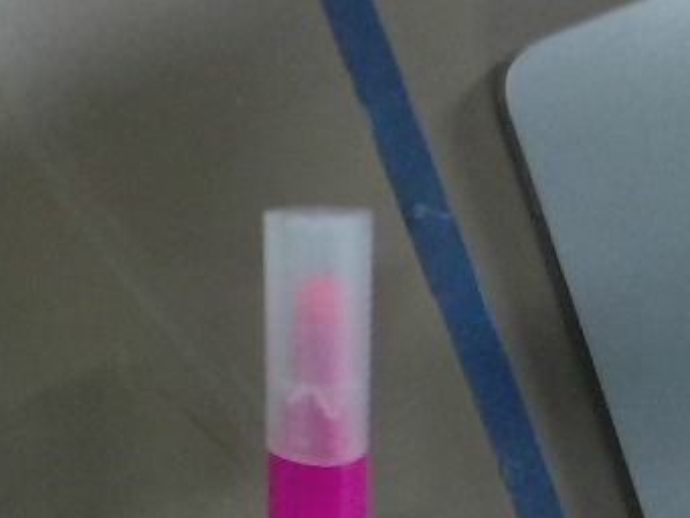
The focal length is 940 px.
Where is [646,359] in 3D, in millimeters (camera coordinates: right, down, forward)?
(63, 21, 205)

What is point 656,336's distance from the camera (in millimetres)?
205

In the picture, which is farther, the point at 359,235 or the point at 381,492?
the point at 381,492

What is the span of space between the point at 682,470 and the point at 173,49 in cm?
14.1

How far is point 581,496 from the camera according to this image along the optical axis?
0.713ft

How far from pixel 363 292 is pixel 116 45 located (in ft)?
0.282

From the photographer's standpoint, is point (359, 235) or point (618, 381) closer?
point (359, 235)

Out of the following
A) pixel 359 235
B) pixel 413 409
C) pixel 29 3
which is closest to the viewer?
pixel 359 235

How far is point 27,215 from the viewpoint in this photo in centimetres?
19.4

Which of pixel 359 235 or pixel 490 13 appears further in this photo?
pixel 490 13

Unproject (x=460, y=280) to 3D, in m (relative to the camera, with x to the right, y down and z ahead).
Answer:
(0.025, 0.005, 0.207)

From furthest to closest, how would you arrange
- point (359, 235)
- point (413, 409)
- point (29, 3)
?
point (413, 409) > point (29, 3) > point (359, 235)

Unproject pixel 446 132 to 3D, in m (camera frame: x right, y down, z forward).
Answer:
(0.021, -0.026, 0.203)

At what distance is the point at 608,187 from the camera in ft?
0.654

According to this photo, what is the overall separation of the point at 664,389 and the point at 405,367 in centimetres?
5.4

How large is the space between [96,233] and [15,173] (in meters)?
0.021

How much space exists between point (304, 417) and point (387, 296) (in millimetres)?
71

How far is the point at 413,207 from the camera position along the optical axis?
20.4cm

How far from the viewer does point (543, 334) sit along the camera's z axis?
211mm

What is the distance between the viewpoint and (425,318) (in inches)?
8.18

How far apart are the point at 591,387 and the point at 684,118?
0.193 feet

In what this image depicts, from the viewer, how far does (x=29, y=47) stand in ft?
0.625

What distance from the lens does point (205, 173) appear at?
0.198m
